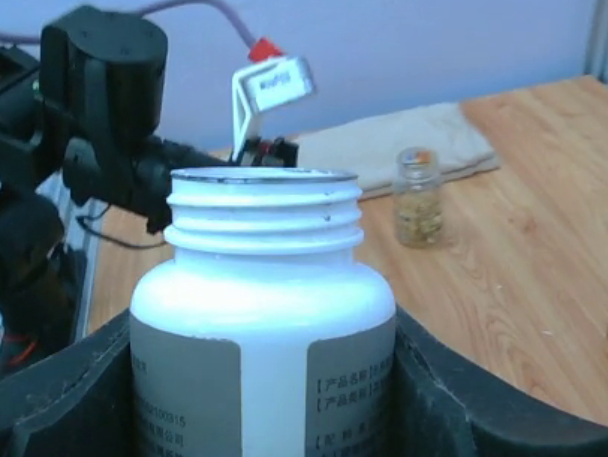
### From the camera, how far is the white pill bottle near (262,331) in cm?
8.8 centimeters.

